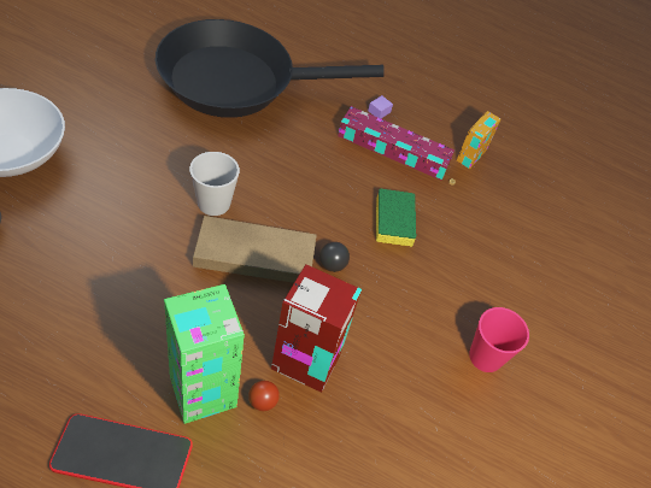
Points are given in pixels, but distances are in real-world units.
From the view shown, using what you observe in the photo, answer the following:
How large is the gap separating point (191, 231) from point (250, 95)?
32.5 cm

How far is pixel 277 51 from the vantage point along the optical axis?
1345 mm

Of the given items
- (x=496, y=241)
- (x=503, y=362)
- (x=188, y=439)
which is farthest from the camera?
(x=496, y=241)

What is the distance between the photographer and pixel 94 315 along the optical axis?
3.297 feet

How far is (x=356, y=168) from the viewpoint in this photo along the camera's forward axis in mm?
1242

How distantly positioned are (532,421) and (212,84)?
2.627 ft

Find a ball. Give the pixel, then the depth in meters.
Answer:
[263, 395], 0.924 meters

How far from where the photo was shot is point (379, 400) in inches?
38.69

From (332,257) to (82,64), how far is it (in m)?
0.597

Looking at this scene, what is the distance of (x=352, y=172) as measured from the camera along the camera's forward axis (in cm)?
123.4

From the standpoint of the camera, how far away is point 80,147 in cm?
118.1

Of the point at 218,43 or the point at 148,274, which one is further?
the point at 218,43

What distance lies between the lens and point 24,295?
3.309 ft

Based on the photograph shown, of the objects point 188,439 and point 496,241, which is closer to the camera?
point 188,439

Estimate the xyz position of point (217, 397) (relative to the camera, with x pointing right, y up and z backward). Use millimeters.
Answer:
(-134, -192, -901)

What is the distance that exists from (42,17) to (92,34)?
0.313 feet

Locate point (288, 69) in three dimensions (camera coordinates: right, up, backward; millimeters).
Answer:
(-66, 320, -1312)

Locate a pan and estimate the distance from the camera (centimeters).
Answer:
(235, 68), 134.5 centimeters

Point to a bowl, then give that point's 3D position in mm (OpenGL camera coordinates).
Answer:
(0, 131), at (-510, 177, -1170)

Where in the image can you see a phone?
(122, 454)

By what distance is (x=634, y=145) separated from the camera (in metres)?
1.392
